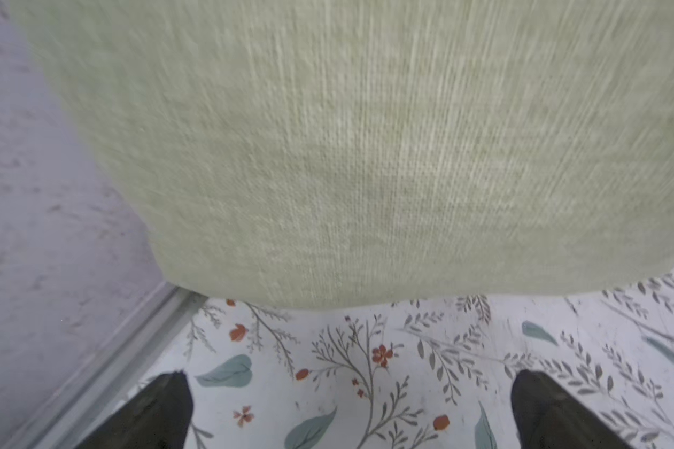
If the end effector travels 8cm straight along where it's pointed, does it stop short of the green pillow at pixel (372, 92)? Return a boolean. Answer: False
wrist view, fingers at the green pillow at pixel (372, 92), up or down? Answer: Up
